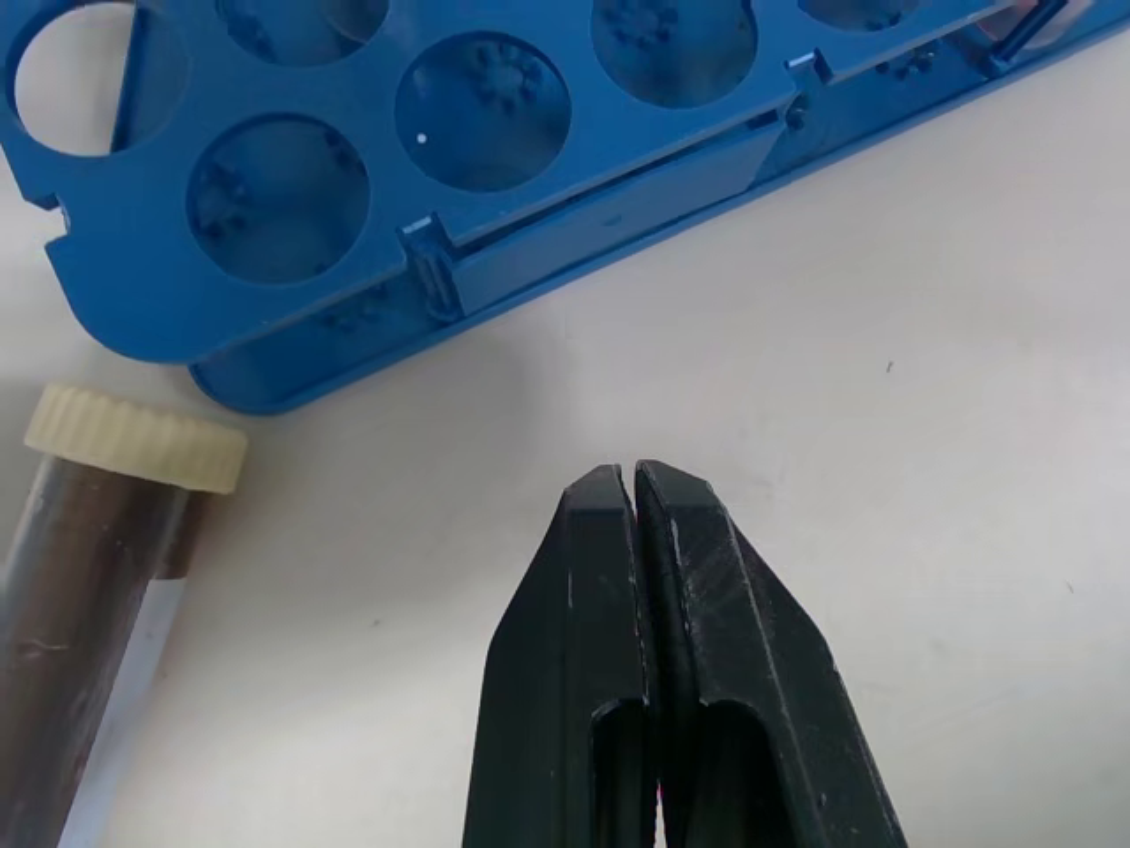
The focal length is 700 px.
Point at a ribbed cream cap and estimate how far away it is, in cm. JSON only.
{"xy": [89, 428], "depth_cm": 11.8}
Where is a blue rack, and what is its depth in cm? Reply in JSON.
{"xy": [625, 110], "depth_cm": 11.2}
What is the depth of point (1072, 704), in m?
0.14
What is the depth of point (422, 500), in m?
0.14
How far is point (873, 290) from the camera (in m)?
0.15
